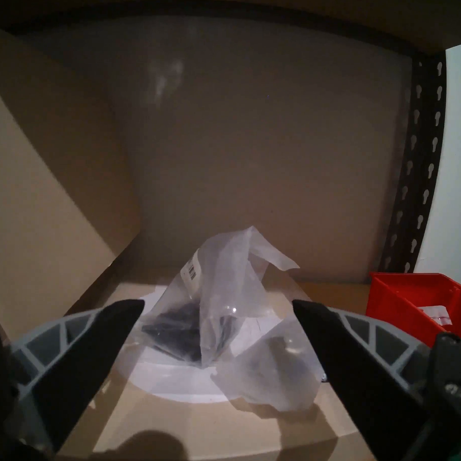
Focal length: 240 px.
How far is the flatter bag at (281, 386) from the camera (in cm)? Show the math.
True size ≈ 4.6 cm
Edges: (252, 344), (299, 411)
Size in pixels = √((299 − 252)² + (411 − 344)²) = 82 px
Depth = focal length × true size / size in pixels = 240 × 4.6 / 82 = 13.5 cm
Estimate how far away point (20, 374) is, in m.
0.06
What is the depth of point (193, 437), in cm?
10.2
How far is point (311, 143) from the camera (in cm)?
33.1
